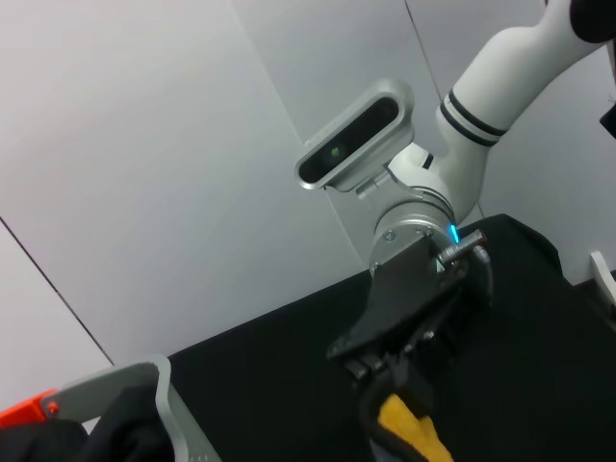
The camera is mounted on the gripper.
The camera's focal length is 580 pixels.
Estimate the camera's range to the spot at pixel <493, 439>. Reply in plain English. The spot at pixel <493, 439> sits about 50.9 centimeters away.
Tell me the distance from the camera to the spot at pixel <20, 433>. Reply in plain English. 46.3 centimeters or so.
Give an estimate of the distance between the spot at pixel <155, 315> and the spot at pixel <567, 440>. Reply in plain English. Somewhere around 55.6 centimeters.
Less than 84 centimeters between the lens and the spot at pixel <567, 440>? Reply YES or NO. YES
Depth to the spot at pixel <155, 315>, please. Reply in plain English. I'd estimate 83.6 centimeters.
